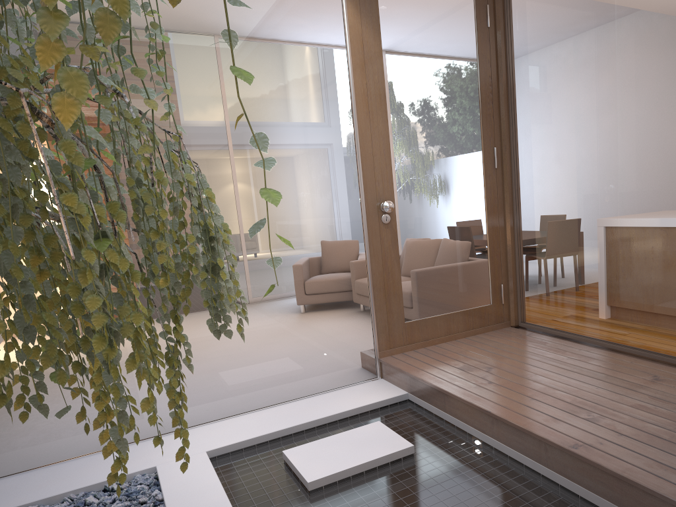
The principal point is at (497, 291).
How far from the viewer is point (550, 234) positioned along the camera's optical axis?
381 cm

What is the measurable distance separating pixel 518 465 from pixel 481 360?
40.7 inches

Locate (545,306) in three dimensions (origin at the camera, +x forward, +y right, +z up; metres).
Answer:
(3.96, 0.37, -0.11)

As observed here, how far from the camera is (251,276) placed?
312 cm

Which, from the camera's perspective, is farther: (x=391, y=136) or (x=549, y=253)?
(x=549, y=253)

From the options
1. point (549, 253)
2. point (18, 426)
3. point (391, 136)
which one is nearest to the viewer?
point (18, 426)

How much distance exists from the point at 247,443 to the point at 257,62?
2.03 m

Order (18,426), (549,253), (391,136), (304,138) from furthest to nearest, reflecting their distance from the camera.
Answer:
(549,253) > (391,136) > (304,138) > (18,426)

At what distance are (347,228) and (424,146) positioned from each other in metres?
0.75

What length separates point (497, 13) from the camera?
151 inches

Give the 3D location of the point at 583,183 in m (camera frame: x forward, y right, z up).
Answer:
(3.48, 0.55, 0.68)

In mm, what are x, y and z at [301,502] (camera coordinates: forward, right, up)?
(2284, -777, -868)

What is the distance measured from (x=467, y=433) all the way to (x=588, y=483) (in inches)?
34.2

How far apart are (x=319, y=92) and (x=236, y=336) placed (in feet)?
4.82

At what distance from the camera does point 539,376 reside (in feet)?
9.99

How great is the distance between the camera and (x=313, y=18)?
125 inches

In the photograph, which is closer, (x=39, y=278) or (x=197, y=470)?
(x=39, y=278)

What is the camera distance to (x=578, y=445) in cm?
219

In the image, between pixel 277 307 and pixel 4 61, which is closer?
pixel 4 61

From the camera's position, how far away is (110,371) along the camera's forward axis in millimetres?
711

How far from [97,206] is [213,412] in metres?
2.70

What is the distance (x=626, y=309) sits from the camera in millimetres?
3338

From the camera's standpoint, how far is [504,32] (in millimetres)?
3871
